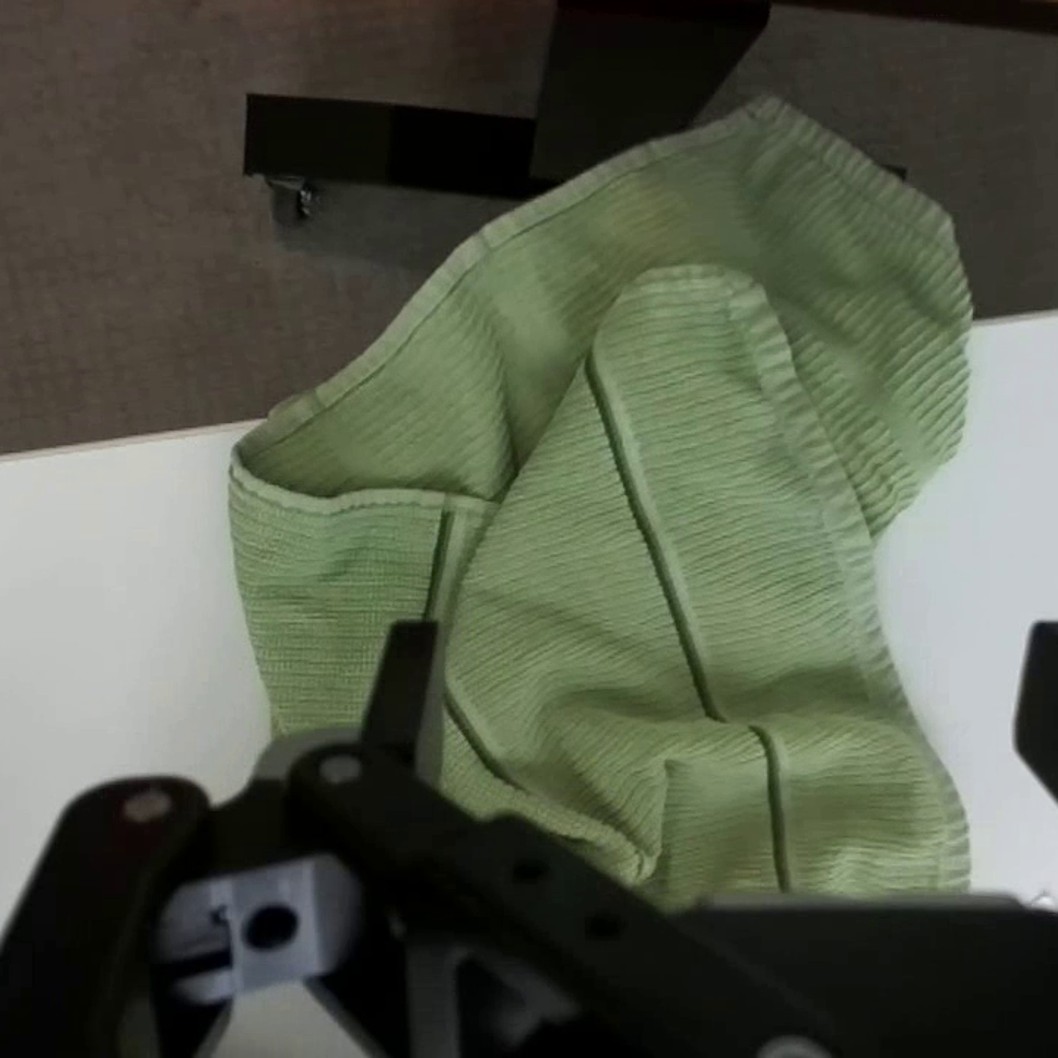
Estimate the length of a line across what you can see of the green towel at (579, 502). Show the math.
Physical span: about 23.4 cm
Endpoints: (231, 500), (907, 504)
Span in pixels = sqrt((907 - 231)^2 + (504 - 500)^2) = 676 px
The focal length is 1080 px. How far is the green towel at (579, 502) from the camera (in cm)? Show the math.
Distance from the camera = focal length * physical span / span in pixels = 1080 * 23.4 / 676 = 37.4 cm
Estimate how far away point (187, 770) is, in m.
0.413
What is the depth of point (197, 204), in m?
1.161
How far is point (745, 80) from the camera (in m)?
1.123
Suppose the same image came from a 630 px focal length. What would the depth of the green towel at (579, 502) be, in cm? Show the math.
Distance from the camera = focal length * physical span / span in pixels = 630 * 23.4 / 676 = 21.8 cm
